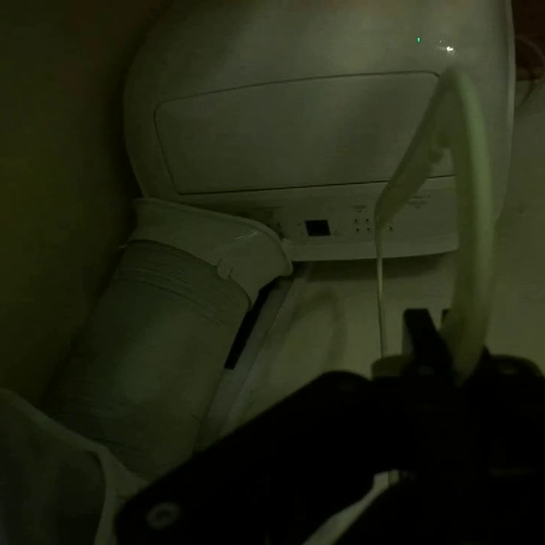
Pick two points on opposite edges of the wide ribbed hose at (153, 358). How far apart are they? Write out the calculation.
Physical size ≈ 14.9 cm
Opposite edges: (87, 324), (214, 390)
Apparent size = √((214 - 87)² + (390 - 324)²) = 143 px
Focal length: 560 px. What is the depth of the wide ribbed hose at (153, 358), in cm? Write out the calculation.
Distance = focal length × physical size / apparent size = 560 × 14.9 / 143 = 58.3 cm
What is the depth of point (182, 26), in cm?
59.4
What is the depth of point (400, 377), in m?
0.13
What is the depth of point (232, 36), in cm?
55.3
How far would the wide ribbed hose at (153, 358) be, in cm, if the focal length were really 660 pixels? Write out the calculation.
Distance = focal length × physical size / apparent size = 660 × 14.9 / 143 = 68.8 cm
